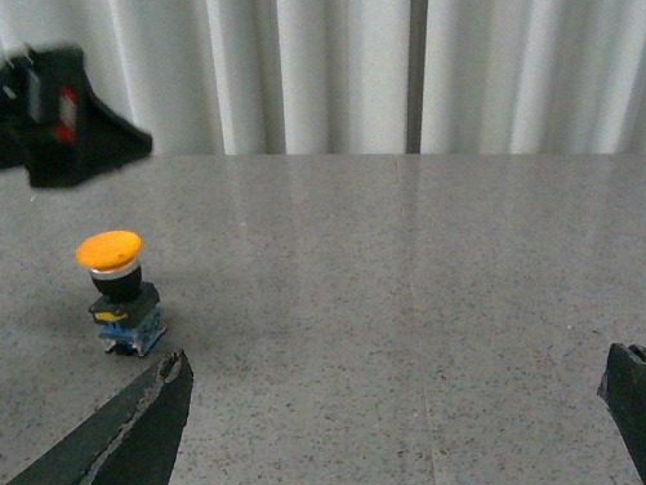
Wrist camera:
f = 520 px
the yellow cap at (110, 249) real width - 38 mm
